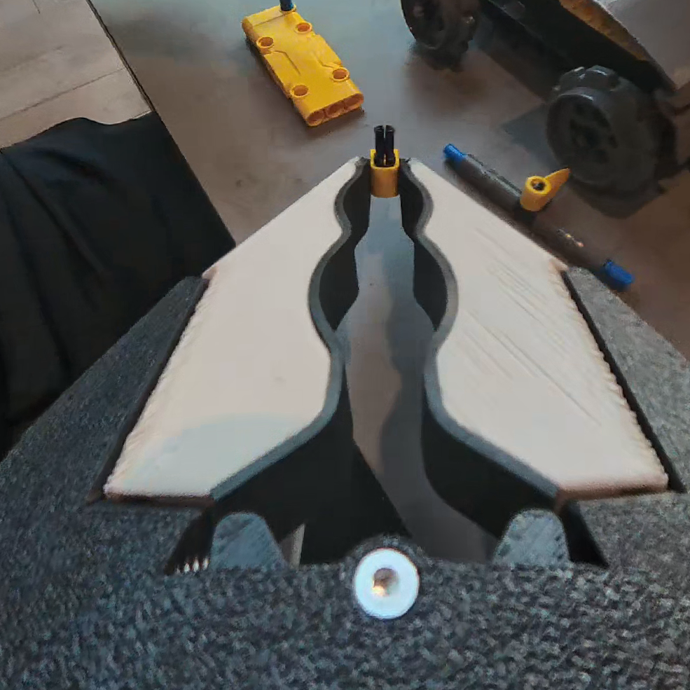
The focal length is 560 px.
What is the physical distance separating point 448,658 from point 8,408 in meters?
0.245

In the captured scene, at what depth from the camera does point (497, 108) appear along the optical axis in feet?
0.619

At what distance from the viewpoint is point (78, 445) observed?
75 millimetres

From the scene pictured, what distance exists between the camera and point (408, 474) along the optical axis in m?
0.149

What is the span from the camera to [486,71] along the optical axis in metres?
0.196

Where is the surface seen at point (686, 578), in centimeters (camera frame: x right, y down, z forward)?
(3.4, 2.2, 6.0)

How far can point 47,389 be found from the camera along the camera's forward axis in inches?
10.19

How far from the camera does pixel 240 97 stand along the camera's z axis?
0.671ft

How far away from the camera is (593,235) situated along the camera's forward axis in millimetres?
166

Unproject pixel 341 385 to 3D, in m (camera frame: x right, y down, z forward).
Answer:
(0.000, 0.004, 0.080)

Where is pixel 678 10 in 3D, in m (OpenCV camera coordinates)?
(0.083, -0.083, 0.119)

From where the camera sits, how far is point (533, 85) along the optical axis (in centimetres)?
19.1

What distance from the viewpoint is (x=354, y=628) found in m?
0.055
